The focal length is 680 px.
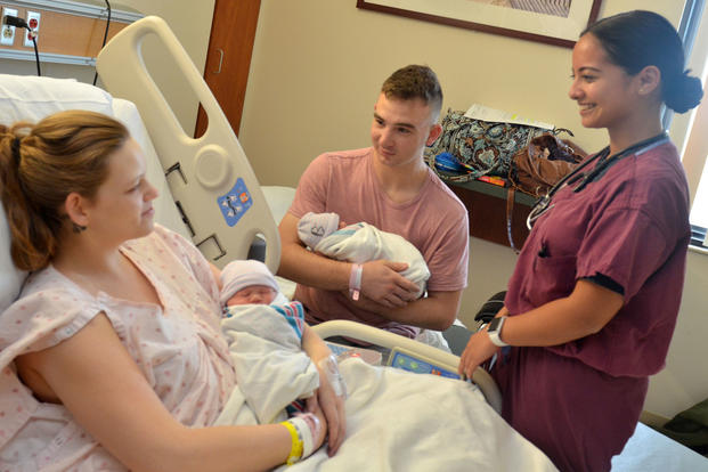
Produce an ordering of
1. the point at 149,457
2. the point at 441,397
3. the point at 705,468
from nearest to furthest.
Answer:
the point at 149,457 → the point at 441,397 → the point at 705,468

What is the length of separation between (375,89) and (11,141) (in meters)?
3.08

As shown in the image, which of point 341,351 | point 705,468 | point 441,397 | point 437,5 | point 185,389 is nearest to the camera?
point 185,389

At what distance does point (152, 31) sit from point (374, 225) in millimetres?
926

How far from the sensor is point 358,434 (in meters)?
1.44

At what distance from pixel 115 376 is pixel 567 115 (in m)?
3.20

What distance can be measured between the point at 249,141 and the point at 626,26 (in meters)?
3.32

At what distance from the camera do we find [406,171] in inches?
87.4

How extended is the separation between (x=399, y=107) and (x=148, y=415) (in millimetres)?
1321

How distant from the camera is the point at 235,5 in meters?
4.13

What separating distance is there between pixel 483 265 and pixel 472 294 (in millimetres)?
197

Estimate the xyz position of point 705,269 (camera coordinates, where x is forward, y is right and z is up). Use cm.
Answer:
(356, 183, -18)

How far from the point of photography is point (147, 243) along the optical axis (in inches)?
60.7

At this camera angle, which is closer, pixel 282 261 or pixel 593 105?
pixel 593 105

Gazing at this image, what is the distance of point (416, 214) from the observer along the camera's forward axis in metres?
2.21

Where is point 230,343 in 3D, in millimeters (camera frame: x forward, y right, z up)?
(1518, -273, -239)

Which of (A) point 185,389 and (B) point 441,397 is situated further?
(B) point 441,397

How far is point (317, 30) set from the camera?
4.24 metres

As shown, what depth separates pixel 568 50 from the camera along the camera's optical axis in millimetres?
3742

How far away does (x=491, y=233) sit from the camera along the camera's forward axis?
12.9 feet

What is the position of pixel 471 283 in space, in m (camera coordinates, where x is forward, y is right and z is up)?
(4.08, 0.70, -0.28)

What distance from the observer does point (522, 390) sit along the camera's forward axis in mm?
1753
